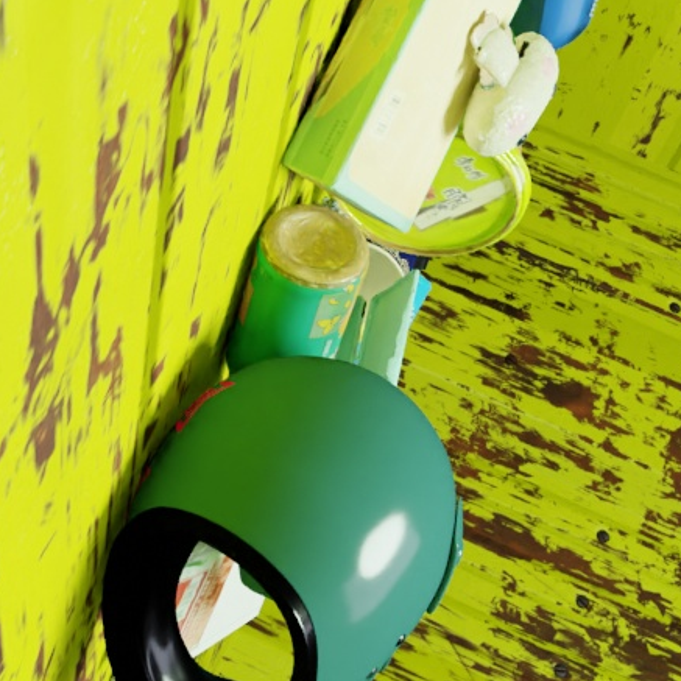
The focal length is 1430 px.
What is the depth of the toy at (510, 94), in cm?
90.3
